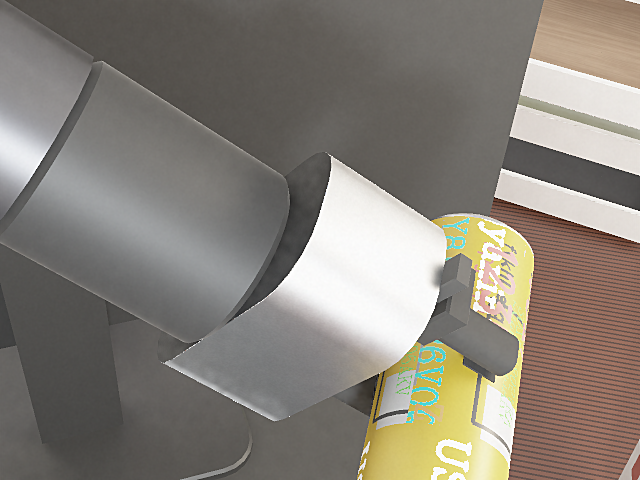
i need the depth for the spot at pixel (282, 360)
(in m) 0.349 m
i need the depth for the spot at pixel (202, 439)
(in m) 0.705 m
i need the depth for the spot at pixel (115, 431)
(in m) 0.705 m
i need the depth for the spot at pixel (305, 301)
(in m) 0.320 m
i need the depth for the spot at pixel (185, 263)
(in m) 0.322 m
